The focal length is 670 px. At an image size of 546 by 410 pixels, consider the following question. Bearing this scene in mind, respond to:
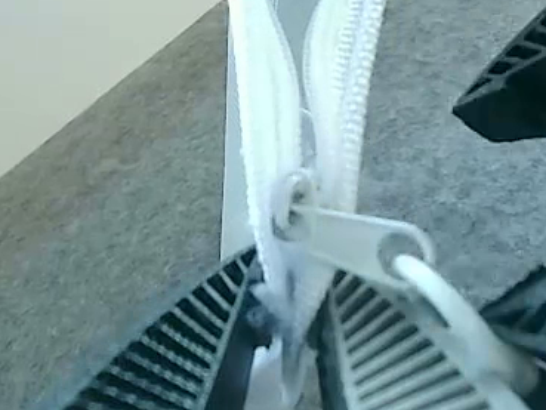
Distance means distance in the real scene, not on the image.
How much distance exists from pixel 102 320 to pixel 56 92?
0.219 m

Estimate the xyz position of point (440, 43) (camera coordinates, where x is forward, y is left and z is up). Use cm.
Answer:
(38.1, -9.7, 9.4)

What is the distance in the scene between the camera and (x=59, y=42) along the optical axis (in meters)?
0.487

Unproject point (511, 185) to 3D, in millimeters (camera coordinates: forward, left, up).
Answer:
(290, -104, 8)

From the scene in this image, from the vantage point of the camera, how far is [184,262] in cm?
34.7

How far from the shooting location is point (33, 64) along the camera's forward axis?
481 millimetres

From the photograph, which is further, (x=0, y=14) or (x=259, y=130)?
(x=0, y=14)

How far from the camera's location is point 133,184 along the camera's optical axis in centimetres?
41.3

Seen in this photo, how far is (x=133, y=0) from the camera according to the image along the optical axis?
50.7 cm

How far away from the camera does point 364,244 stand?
0.340ft

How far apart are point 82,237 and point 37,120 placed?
13.8 cm

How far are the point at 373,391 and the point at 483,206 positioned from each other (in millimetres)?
214

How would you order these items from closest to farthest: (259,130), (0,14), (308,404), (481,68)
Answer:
(259,130) → (308,404) → (481,68) → (0,14)

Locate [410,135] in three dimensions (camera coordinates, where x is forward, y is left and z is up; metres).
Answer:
(0.339, -0.071, 0.036)

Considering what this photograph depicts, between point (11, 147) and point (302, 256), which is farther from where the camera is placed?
point (11, 147)

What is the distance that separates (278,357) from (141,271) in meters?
0.248

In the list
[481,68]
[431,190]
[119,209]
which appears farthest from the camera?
[119,209]

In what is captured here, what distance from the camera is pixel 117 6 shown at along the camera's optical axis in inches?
19.75

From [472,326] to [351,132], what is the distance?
1.46 inches

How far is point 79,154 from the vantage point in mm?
466

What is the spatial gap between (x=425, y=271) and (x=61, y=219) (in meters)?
0.355

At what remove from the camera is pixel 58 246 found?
0.404 metres

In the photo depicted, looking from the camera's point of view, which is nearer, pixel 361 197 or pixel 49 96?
pixel 361 197
